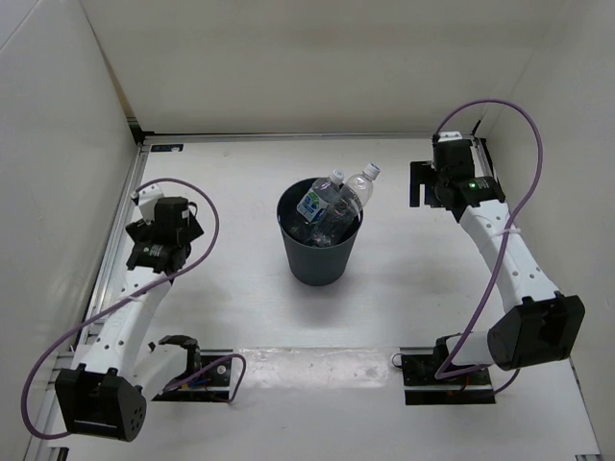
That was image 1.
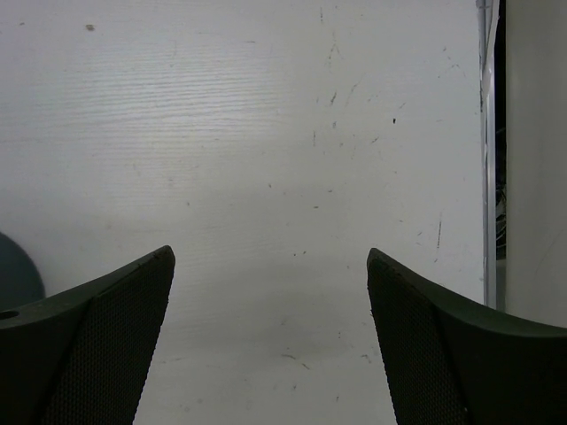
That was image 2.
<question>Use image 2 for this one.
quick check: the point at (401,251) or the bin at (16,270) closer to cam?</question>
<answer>I'd say the bin at (16,270).</answer>
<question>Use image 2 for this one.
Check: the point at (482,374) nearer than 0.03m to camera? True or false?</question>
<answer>False</answer>
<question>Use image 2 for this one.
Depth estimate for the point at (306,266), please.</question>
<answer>The camera is 0.363m from the point at (306,266).</answer>
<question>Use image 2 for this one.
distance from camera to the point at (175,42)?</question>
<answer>Maybe 0.323m.</answer>
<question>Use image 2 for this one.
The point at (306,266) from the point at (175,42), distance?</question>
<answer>They're about 0.253m apart.</answer>
